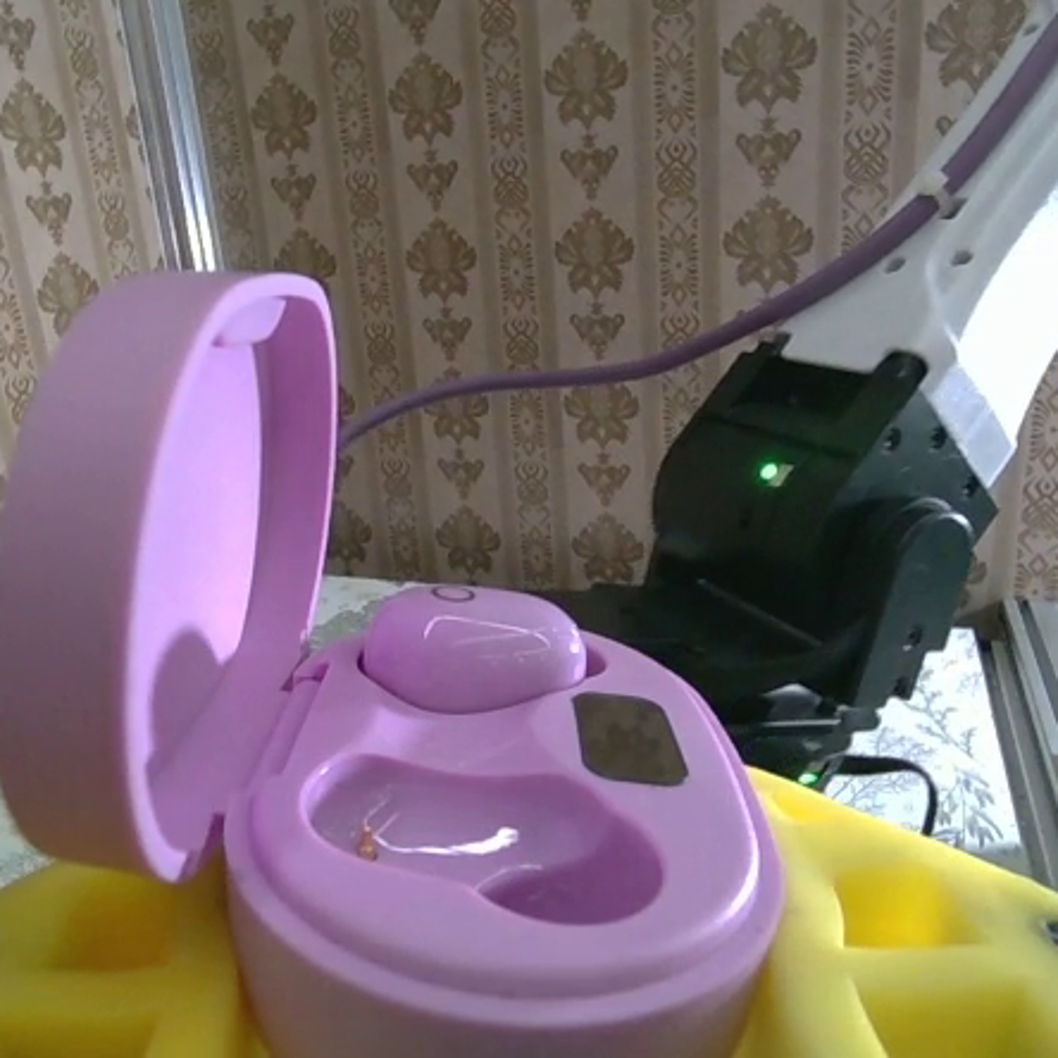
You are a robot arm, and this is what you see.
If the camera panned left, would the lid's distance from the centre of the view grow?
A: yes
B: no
B
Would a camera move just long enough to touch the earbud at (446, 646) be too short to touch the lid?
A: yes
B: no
B
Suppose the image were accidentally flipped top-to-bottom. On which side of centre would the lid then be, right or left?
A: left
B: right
A
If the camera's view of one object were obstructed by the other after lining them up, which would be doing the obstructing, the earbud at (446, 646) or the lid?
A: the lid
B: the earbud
A
